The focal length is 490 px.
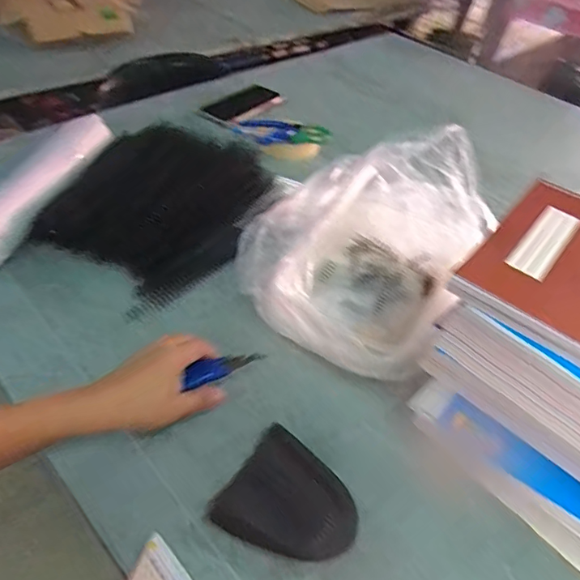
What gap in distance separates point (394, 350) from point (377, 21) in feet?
6.946

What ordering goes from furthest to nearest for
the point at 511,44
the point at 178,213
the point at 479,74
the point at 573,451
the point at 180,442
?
the point at 511,44 → the point at 479,74 → the point at 178,213 → the point at 180,442 → the point at 573,451

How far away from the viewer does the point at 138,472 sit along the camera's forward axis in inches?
17.82

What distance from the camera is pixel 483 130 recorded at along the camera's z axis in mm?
1204

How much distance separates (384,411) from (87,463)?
0.287 m

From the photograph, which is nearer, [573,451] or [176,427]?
[573,451]

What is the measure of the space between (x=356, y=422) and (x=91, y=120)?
2.230 feet

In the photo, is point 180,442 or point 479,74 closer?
point 180,442

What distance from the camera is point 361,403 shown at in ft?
1.676

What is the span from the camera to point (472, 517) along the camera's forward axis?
0.436 meters

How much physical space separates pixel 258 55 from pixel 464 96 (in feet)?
3.382

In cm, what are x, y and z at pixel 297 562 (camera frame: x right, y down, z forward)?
(0.6, 22.0, 39.8)

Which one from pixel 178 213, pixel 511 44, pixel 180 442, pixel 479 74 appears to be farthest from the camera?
pixel 511 44

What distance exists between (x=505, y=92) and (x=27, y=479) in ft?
4.908

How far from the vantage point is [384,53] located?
1274 mm

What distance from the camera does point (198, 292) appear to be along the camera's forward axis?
60.9 centimetres

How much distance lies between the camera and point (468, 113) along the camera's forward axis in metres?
1.215

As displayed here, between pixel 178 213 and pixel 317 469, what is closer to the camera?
pixel 317 469

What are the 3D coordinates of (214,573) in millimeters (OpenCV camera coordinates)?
(-60, 226, 394)

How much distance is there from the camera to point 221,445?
0.481 metres

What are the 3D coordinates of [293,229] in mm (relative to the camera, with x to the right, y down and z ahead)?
(5, -78, 637)

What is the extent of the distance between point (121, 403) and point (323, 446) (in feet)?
0.625

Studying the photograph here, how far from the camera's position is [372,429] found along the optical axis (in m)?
0.489
